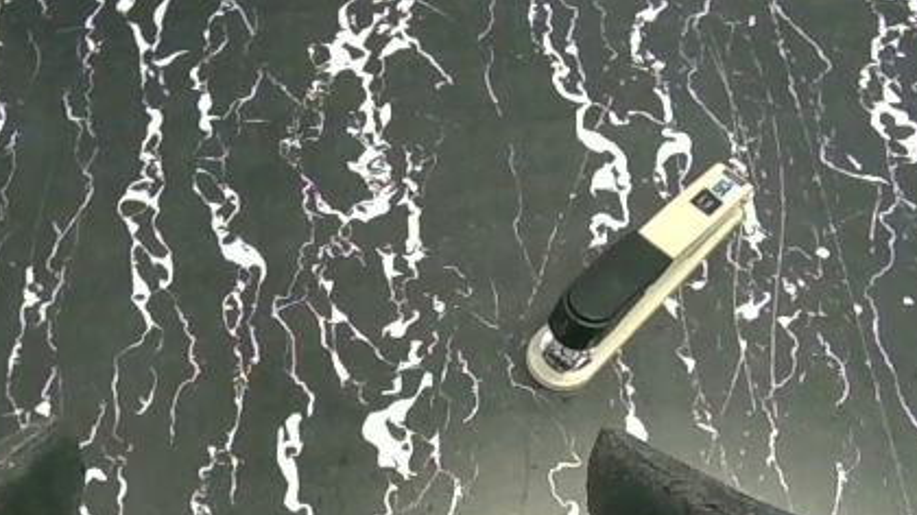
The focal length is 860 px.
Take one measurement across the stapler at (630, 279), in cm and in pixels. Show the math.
True size ~ 15.5 cm
Opposite edges: (534, 379), (736, 170)
Size in the image = sqrt((736 - 534)**2 + (379 - 170)**2) = 291 px
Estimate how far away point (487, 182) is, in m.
0.506
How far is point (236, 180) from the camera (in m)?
0.523
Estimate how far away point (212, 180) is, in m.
0.525
